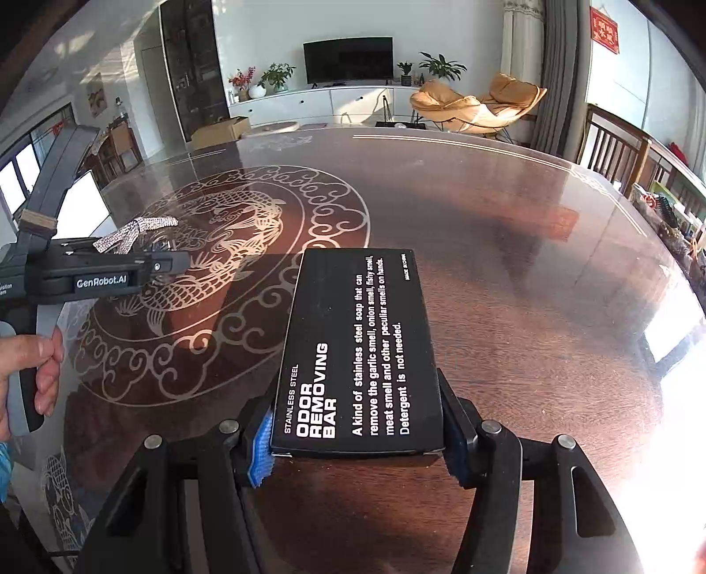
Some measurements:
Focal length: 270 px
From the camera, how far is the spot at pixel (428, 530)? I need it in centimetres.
8.0 cm
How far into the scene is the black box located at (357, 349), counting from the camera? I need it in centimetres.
10.1 cm
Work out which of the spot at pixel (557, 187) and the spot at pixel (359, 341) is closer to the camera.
the spot at pixel (359, 341)
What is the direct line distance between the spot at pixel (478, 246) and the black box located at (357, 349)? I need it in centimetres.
14.1 cm
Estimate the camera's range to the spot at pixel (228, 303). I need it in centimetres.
16.5 cm
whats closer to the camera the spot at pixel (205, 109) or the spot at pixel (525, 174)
the spot at pixel (525, 174)
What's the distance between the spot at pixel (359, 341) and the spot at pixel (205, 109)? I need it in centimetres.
377.2 cm
